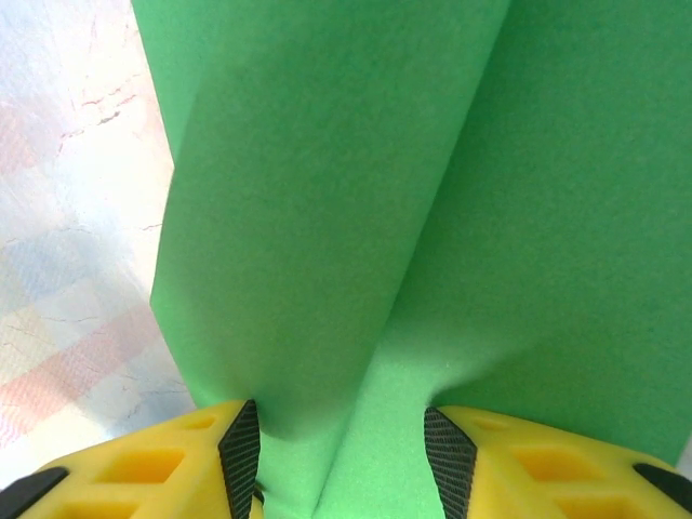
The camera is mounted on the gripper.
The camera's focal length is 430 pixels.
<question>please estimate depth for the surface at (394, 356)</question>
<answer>Around 8 cm</answer>
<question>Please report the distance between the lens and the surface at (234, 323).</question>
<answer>Around 9 cm</answer>
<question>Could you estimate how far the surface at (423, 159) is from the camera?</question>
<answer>Around 6 cm</answer>
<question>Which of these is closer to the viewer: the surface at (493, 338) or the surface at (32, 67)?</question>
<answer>The surface at (493, 338)</answer>
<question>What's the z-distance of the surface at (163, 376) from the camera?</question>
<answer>Around 14 cm</answer>
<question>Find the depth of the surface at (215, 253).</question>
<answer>Around 9 cm</answer>
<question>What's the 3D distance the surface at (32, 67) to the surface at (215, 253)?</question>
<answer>Around 7 cm</answer>
